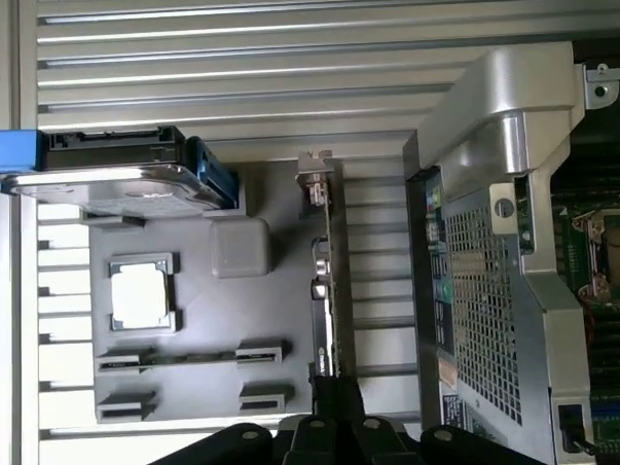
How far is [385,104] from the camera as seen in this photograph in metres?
0.352

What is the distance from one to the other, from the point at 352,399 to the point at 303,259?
21.3 cm

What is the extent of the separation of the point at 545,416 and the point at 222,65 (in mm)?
341

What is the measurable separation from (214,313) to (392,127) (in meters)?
0.219

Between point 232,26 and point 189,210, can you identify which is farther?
point 232,26

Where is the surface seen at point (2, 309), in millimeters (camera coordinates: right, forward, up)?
(-264, 338, -66)

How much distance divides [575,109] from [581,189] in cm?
17.8

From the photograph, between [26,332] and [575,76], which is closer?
[575,76]

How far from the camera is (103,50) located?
357mm

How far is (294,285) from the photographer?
337 mm

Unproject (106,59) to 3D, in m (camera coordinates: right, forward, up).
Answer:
(-0.182, 0.357, 0.155)

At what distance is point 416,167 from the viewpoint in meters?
0.304

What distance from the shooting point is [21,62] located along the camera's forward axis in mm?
358

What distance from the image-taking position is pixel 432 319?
0.324 meters

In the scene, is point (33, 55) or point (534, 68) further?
point (33, 55)

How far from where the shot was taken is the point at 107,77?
14.00 inches

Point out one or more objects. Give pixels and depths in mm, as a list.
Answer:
- hard drive (118, 180): 198 mm
- gpu (329, 284): 265 mm

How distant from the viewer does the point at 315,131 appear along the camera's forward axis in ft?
1.151
